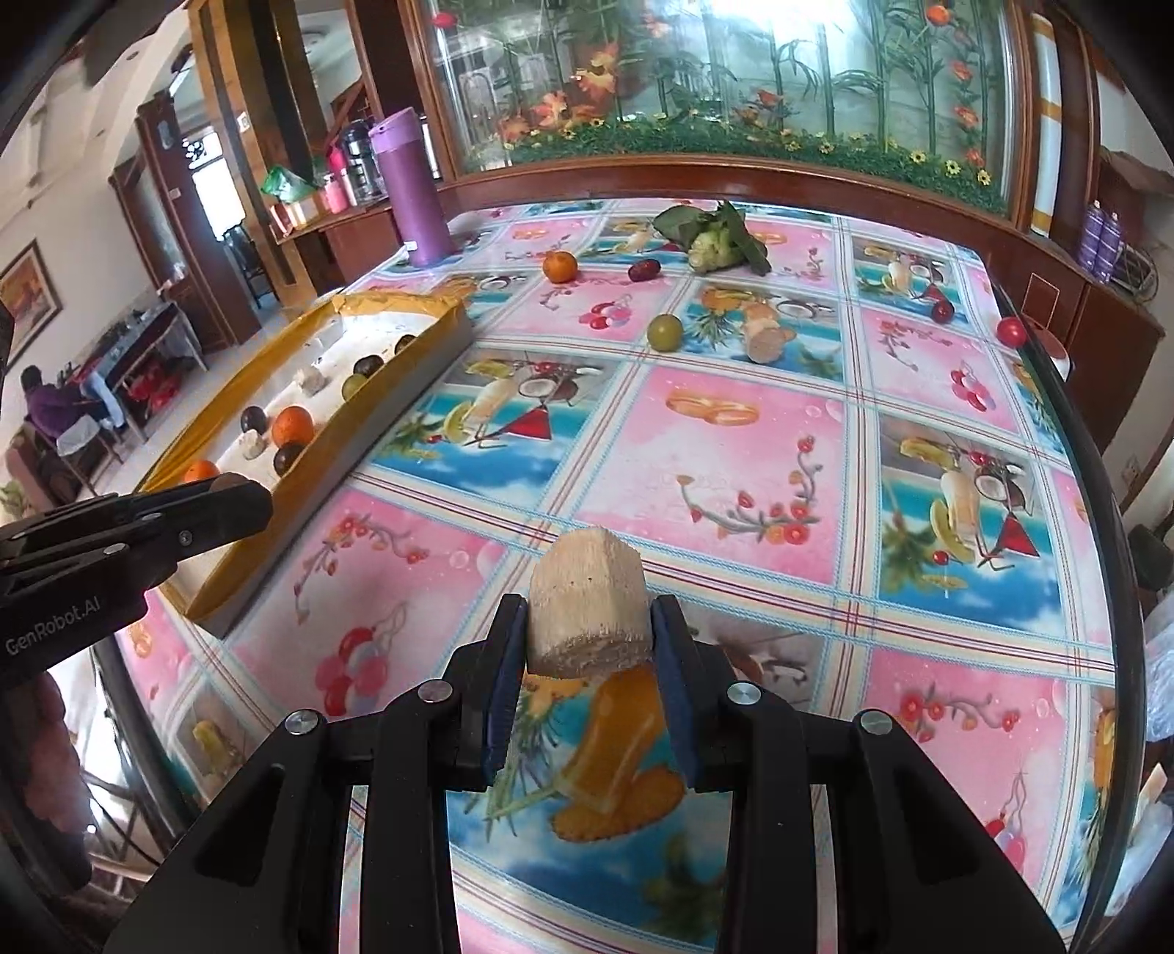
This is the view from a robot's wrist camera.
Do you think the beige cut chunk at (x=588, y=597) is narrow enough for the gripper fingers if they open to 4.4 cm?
yep
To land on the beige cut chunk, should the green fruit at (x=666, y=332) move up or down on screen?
down
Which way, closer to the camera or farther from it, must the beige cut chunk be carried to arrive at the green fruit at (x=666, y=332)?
farther
